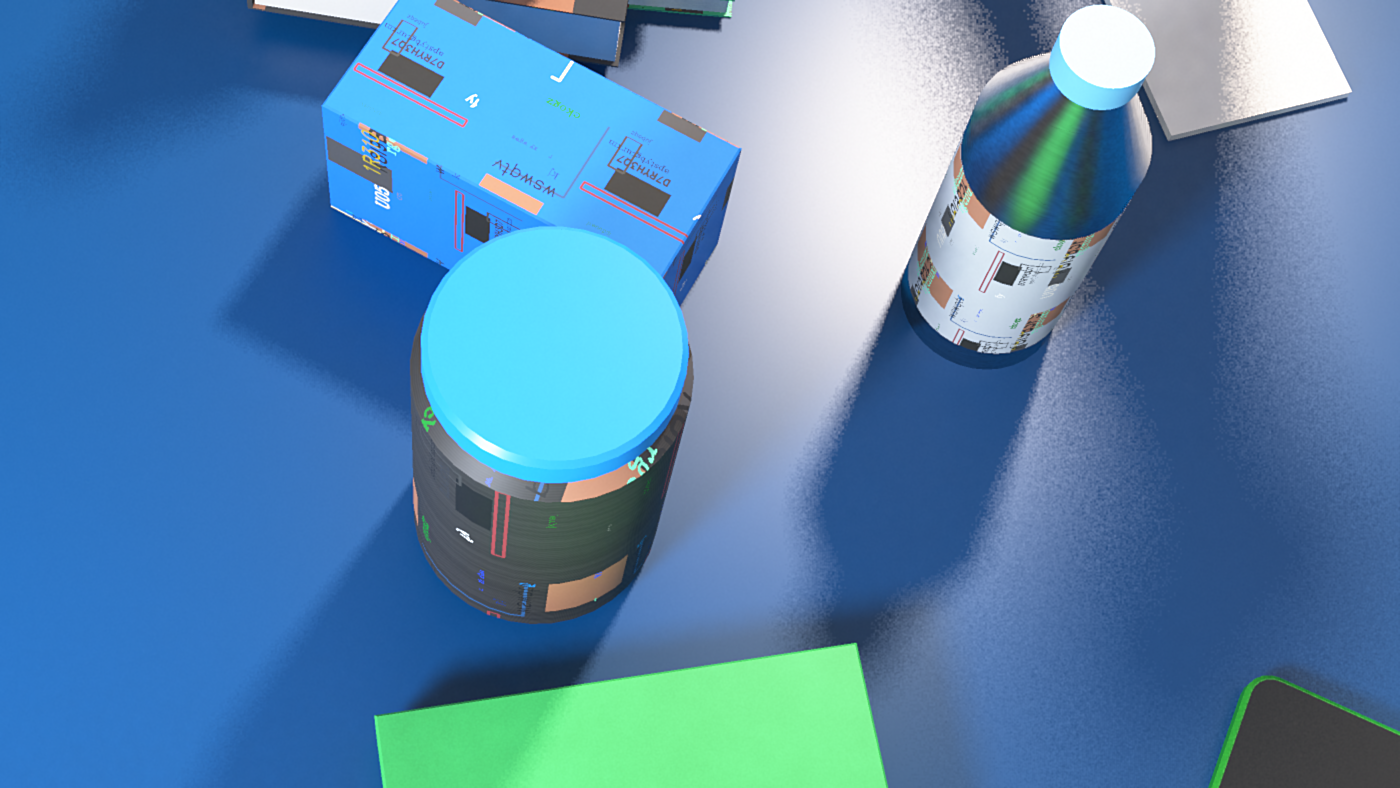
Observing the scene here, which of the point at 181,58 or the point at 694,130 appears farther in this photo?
the point at 181,58

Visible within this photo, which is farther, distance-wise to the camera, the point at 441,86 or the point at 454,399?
the point at 441,86

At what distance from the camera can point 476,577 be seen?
741mm

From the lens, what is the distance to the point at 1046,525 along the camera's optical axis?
0.81 metres

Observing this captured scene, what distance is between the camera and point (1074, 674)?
0.79 meters

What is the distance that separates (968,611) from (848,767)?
0.09m

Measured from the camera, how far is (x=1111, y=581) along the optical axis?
0.81 metres

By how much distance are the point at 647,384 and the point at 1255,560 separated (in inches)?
10.98

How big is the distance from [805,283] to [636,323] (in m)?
0.19

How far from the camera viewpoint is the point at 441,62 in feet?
2.55

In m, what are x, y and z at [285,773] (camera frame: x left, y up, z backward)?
(0.140, -0.128, -0.748)

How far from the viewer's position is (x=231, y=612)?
2.518 ft

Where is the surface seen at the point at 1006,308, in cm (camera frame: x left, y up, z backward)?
(-10.9, 3.0, -78.8)

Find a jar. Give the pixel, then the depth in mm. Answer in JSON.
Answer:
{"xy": [546, 421], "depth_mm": 650}

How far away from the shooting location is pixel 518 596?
74.5 cm

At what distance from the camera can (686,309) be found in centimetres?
83.3

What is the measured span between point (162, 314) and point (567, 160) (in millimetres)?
164

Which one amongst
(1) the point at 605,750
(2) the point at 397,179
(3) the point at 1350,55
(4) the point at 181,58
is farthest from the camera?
(3) the point at 1350,55
